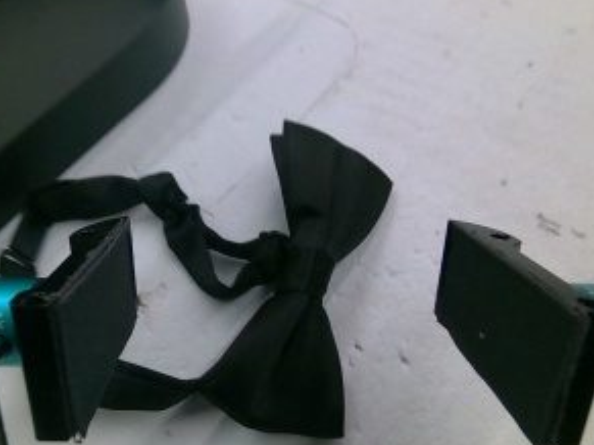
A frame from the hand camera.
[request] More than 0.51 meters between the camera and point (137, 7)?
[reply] No.
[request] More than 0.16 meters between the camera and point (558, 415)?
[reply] No.
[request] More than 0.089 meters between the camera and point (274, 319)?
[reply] Yes.
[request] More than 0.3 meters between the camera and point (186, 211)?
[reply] No.
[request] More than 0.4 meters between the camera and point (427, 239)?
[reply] No.
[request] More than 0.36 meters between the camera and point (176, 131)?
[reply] No.
